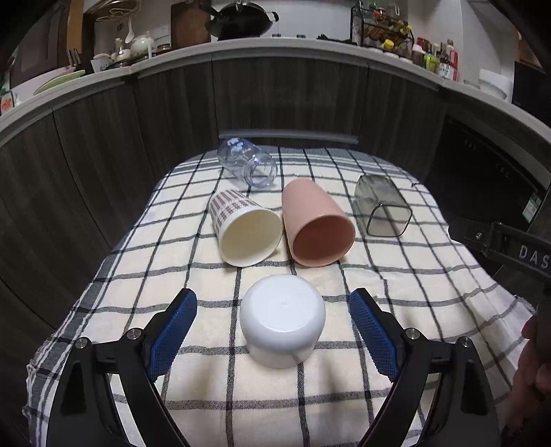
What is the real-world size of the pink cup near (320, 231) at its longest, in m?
0.11 meters
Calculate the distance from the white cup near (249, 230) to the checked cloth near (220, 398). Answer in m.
0.17 meters
